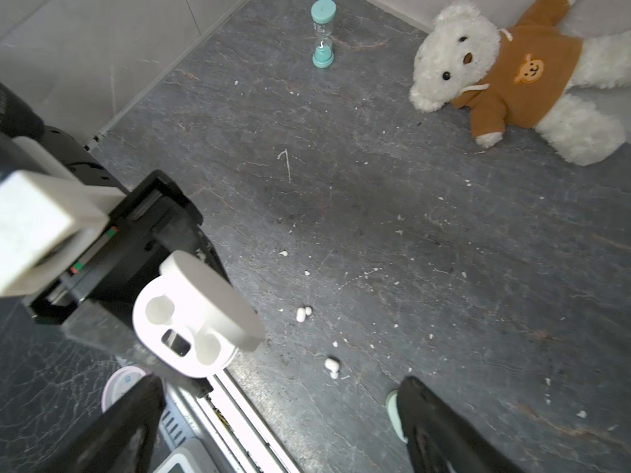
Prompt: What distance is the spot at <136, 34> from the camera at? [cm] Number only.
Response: 55.0

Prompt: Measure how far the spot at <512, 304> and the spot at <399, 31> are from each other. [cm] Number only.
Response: 53.5

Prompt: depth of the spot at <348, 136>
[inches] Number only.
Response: 20.6

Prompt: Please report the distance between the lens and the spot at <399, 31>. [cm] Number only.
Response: 58.8

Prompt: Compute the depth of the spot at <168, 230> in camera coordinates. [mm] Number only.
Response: 139

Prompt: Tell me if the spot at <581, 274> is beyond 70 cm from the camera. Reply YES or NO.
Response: NO.

